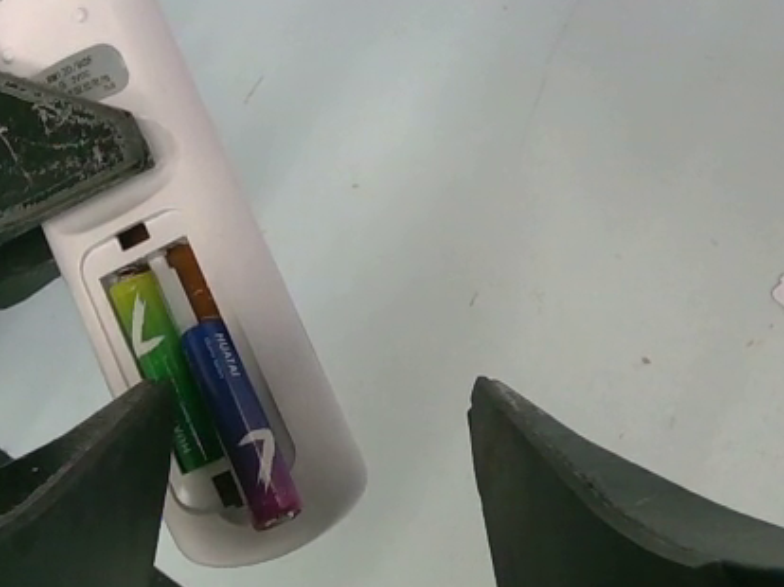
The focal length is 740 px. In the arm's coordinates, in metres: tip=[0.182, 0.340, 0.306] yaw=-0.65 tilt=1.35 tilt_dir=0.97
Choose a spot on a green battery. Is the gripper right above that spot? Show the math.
Green battery: at (139, 303)
Where the gripper would land: (337, 417)
Gap right in the image ≈ -0.038 m
Gap up in the image ≈ 0.022 m
Image right, in the arm's axes = (cos(yaw), sin(yaw)) = (cos(-0.65), sin(-0.65)) = (0.796, -0.605)
Image up, in the arm's axes = (-sin(yaw), cos(yaw)) = (0.605, 0.796)
Move = gap right · image right + gap up · image up = -0.038 · (0.796, -0.605) + 0.022 · (0.605, 0.796) = (-0.017, 0.041) m
New position = tip + move = (0.182, 0.340) + (-0.017, 0.041) = (0.165, 0.381) m
Distance to move = √((-0.017)² + 0.041²) = 0.044 m
Lined up (within 0.02 m)? 0.044 ≥ 0.02, so no
